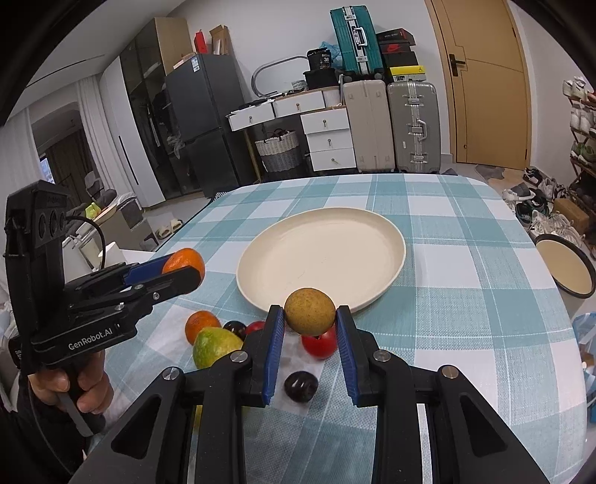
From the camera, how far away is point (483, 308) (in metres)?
0.171

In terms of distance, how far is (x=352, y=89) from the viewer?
1.322 metres

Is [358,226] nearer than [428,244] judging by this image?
No

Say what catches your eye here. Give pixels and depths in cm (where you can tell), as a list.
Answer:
- dark-rimmed bowl (566, 264)
- small brown round fruit (310, 312): 11.3 cm

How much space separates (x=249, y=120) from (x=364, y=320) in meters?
2.032

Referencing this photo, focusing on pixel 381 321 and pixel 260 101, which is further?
pixel 260 101

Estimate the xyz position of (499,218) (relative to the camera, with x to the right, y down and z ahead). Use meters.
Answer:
(0.306, -0.062, 0.268)

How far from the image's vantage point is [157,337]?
0.233 metres

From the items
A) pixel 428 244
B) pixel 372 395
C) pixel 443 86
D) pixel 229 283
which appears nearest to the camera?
pixel 372 395

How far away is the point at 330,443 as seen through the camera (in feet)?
0.397

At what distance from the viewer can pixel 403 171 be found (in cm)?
161.6

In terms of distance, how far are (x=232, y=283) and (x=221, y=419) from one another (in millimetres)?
256

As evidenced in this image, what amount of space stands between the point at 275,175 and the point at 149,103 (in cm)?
220.7

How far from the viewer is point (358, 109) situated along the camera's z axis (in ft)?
4.641

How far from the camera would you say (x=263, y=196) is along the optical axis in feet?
1.709

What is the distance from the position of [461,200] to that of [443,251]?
164 mm

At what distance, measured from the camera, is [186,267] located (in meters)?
0.155

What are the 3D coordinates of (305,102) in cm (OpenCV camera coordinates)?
(-2.6, -122.0, 150.1)
